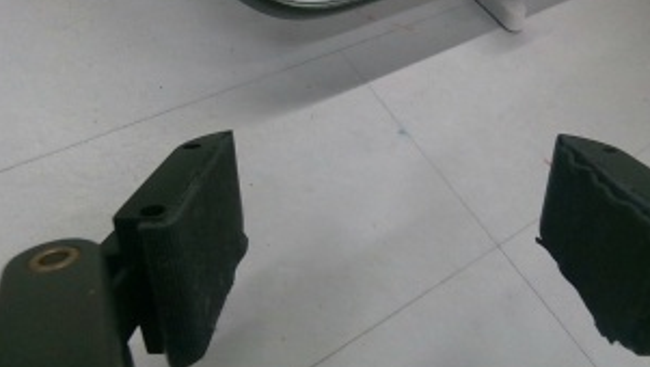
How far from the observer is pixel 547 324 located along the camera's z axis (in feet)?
0.42

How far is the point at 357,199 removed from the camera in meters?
0.15

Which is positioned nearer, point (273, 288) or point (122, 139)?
point (273, 288)

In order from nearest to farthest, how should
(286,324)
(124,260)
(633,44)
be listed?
(124,260) < (286,324) < (633,44)

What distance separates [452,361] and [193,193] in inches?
3.26

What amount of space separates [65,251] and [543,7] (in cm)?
20.8

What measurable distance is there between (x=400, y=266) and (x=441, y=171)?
38mm

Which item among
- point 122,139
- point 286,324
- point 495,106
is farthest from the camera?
point 495,106

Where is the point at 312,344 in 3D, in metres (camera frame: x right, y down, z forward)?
(-0.003, 0.042, 0.122)

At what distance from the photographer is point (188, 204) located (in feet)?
0.26

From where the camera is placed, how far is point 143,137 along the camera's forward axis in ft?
0.50

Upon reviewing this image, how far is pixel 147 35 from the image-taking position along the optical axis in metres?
0.18

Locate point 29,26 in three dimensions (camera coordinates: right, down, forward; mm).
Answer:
(-101, -54, 173)

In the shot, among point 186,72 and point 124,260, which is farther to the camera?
point 186,72

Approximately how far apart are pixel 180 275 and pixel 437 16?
0.532 feet

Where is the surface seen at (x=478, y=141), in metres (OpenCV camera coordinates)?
(0.054, -0.015, 0.162)

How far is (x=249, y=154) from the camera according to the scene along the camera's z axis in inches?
5.98

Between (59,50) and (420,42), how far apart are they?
0.423ft

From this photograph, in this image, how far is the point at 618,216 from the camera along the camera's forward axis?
0.08 meters

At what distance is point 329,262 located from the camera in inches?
5.29

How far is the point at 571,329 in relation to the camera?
0.13 metres

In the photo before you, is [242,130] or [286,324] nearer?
[286,324]

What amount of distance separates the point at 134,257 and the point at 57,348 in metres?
0.02
